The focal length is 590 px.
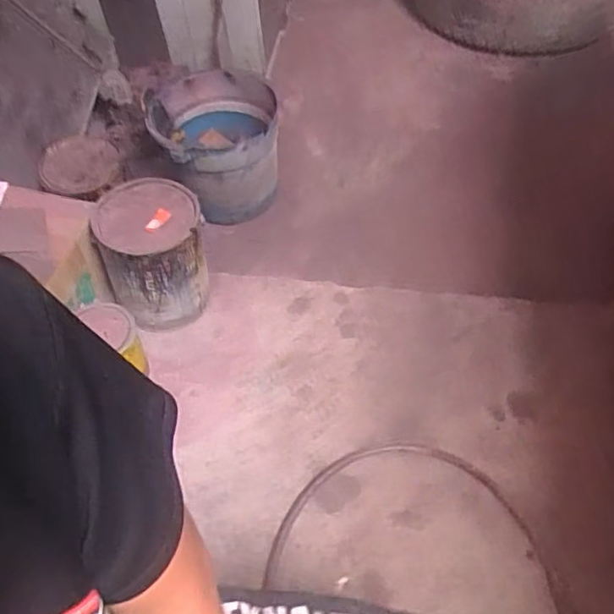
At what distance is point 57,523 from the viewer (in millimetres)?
239

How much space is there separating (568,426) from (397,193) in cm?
59.4

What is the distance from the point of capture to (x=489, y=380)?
100.0cm

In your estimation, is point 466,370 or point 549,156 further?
point 549,156

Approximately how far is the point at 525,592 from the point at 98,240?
2.522ft

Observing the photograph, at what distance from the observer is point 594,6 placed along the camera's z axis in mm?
1321

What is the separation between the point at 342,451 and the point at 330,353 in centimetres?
17.3

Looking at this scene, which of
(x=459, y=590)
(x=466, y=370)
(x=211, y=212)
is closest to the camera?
(x=459, y=590)

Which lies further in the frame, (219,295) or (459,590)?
(219,295)

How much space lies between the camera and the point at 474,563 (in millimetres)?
826

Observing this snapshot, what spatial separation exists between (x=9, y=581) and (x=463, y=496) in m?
0.752

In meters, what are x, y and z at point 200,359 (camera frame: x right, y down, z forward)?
(-0.171, 0.085, 0.947)

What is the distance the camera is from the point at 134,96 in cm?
126.6

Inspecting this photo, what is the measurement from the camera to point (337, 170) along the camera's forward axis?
133.8 centimetres

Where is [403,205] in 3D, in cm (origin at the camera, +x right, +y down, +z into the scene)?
(21.2, -22.4, 129.7)

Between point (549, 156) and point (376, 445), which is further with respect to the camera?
point (549, 156)

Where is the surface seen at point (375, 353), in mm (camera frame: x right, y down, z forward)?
(118, 79, 1009)

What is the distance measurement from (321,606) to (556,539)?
0.498m

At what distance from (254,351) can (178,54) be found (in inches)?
31.74

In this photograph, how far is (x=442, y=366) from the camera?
1.010m

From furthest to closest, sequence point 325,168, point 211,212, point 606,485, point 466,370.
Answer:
point 325,168
point 211,212
point 466,370
point 606,485

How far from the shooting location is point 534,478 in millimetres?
909

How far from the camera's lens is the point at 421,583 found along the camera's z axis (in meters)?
0.808
